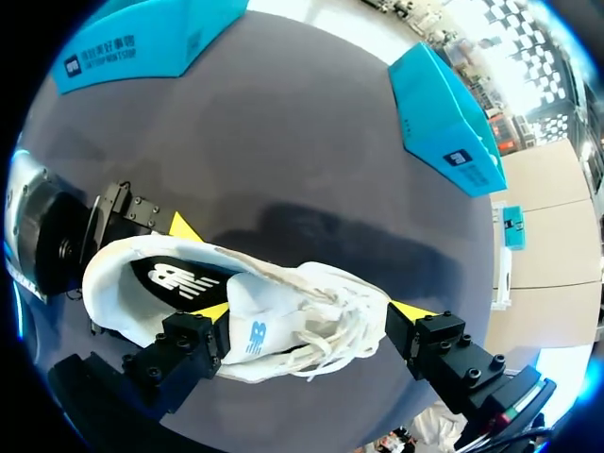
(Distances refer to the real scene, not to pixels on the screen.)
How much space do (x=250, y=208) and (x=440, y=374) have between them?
209 mm

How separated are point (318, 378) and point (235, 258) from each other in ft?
0.71

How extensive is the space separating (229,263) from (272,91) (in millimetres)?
251

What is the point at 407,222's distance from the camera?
309 mm

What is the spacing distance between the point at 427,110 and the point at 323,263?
1.093 feet

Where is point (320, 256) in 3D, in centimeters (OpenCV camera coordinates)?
(0.6, 2.8, 23.4)

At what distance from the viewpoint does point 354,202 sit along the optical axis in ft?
0.87

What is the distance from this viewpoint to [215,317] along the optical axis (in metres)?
0.08

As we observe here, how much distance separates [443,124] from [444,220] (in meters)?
0.21

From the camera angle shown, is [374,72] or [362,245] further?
[374,72]

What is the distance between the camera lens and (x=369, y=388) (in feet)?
0.80

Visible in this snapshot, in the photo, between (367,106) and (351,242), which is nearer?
(351,242)

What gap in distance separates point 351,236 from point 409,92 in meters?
0.35

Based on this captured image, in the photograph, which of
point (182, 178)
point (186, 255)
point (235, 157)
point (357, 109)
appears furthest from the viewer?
point (357, 109)

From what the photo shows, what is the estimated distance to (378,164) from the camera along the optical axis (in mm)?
295

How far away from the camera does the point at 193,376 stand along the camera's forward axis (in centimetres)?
5.0

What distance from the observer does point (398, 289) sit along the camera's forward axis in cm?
28.6

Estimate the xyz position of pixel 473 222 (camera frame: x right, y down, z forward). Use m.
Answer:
(0.478, -0.030, 0.463)

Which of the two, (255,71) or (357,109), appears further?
(357,109)

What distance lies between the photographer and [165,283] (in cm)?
12.4

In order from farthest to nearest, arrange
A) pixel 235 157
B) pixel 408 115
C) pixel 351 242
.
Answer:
pixel 408 115, pixel 351 242, pixel 235 157

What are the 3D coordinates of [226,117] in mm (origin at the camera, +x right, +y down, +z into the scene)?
(-109, -141, 198)

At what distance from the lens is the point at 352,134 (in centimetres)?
27.9
